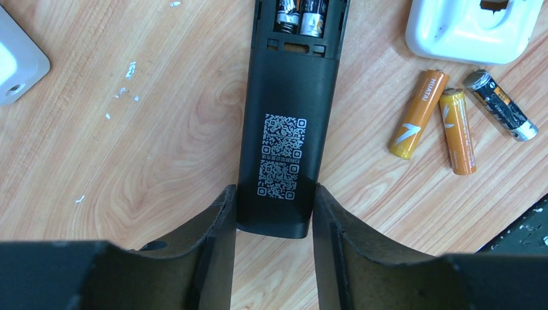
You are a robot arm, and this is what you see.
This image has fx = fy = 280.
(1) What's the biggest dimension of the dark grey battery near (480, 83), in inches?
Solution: about 1.7 inches
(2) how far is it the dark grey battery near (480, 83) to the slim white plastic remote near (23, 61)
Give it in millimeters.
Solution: about 201 millimeters
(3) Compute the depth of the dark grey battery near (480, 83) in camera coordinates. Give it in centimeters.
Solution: about 12.6 centimeters
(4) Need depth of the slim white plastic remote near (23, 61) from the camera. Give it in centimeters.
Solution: about 11.7 centimeters
